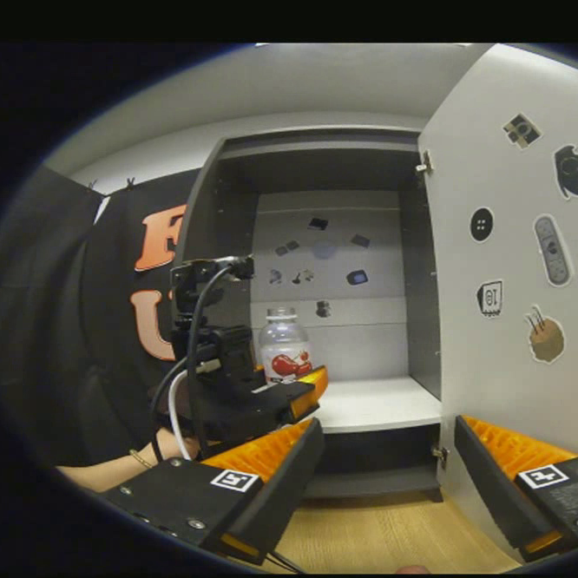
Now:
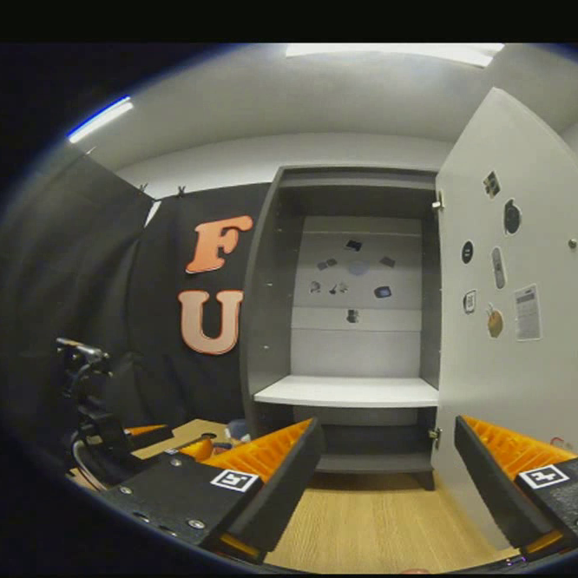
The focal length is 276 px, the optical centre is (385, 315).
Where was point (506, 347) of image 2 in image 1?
[569, 378]
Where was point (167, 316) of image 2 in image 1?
[123, 321]
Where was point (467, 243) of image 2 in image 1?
[480, 211]
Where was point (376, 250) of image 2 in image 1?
[345, 228]
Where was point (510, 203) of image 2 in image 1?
[568, 151]
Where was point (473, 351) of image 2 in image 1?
[498, 368]
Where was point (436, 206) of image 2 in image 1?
[420, 170]
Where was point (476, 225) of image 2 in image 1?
[495, 185]
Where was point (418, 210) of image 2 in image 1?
[395, 179]
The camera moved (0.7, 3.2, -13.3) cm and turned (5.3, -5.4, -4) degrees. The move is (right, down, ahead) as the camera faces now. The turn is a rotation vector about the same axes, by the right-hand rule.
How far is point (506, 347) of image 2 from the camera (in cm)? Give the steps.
Match in image 1: (569, 378)
Lens distortion: too large to triangulate
Depth by eye: about 26.7 cm
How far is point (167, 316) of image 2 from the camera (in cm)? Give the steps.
Match in image 1: (123, 321)
Lens distortion: too large to triangulate
Depth by eye: about 85.8 cm
